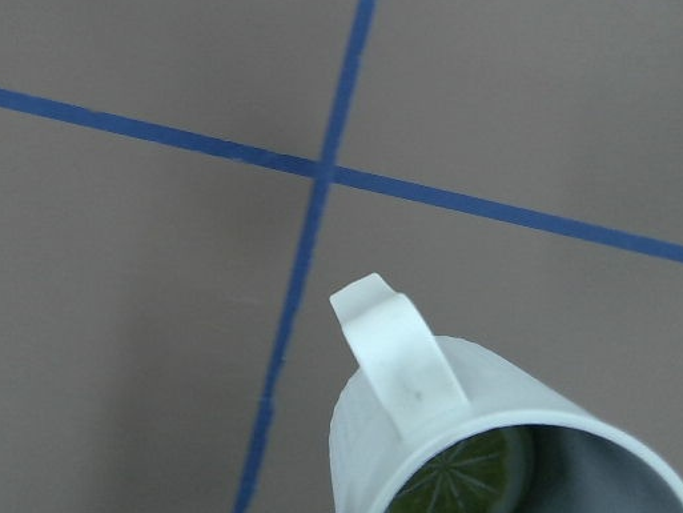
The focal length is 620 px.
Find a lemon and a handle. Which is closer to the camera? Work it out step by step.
Lemon: at (465, 491), depth ≈ 21.7 cm
Handle: at (406, 369), depth ≈ 15.2 cm
Comparison: 15.2 < 21.7
Closer: handle
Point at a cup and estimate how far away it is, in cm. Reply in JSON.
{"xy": [424, 391], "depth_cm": 14.7}
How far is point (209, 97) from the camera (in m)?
0.346
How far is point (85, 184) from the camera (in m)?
0.346
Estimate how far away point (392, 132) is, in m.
0.354
